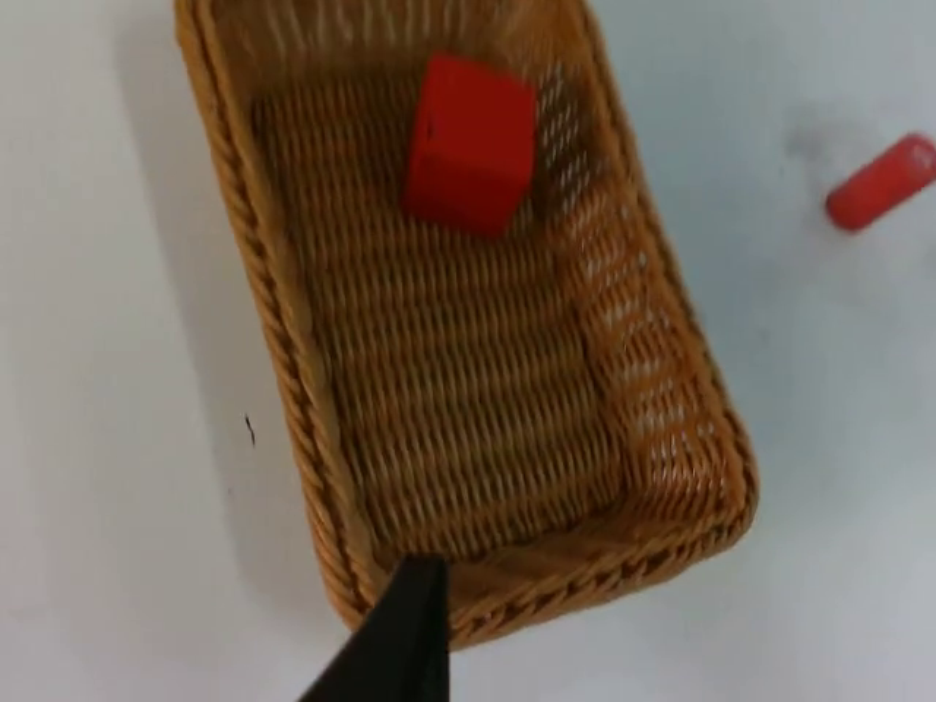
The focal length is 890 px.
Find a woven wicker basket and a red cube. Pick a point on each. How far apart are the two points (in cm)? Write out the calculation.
Woven wicker basket: at (508, 408), depth ≈ 41.4 cm
Red cube: at (470, 176), depth ≈ 38.7 cm
Difference across the image ≈ 10.3 cm
Depth difference = 41.4 - 38.7 = 2.7 cm
Total distance = √(difference across the image² + depth difference²) = √(10.3² + 2.7²) = 10.6 cm
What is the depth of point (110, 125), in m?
0.411
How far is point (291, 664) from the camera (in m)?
0.367
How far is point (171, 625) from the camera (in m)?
0.360
